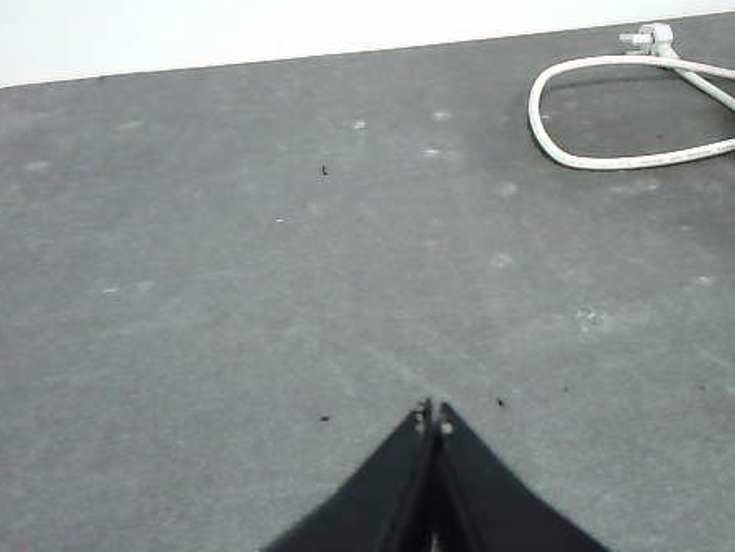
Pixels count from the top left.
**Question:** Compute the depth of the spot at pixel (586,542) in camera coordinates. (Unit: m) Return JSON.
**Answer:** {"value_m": 0.083}

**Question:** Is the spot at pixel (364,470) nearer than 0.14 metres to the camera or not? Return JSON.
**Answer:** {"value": true}

